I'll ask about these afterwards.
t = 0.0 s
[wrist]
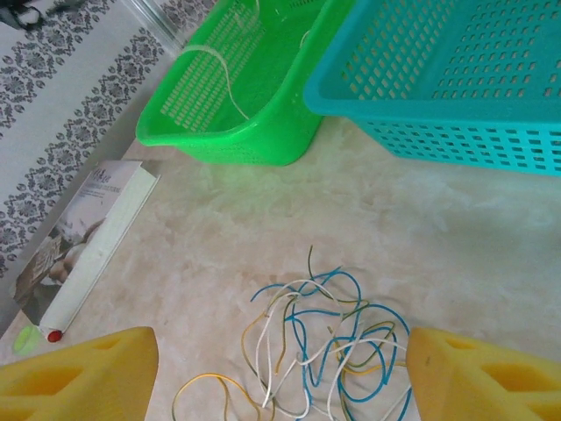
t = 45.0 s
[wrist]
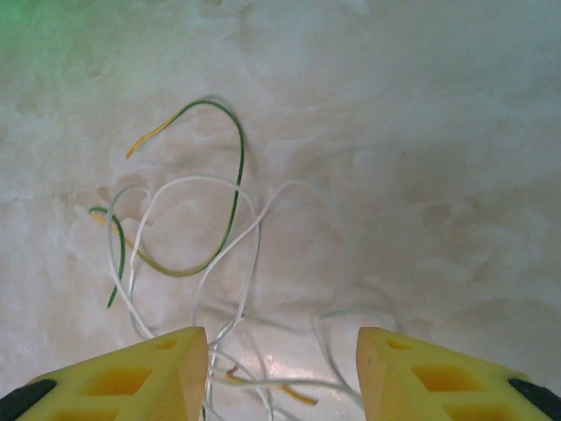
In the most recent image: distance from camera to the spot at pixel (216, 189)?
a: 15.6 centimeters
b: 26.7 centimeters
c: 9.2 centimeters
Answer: a
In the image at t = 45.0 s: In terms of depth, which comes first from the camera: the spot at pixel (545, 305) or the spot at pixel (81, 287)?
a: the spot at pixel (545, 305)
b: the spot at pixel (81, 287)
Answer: a
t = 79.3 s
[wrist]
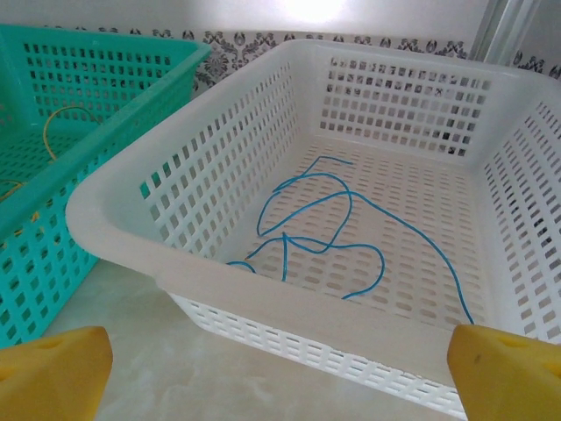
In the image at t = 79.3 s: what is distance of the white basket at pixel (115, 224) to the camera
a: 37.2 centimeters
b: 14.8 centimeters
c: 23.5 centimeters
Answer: b
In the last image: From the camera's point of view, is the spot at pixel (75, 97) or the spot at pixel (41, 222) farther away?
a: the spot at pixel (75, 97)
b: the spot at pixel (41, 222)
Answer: a
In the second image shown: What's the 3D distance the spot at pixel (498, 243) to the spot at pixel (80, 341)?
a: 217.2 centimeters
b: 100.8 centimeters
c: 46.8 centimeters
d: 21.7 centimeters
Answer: d
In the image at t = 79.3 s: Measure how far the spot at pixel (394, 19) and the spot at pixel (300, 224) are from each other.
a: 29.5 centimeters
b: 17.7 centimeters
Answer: a
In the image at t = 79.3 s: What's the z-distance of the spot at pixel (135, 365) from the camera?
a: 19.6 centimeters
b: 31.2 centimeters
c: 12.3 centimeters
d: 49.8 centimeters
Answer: a
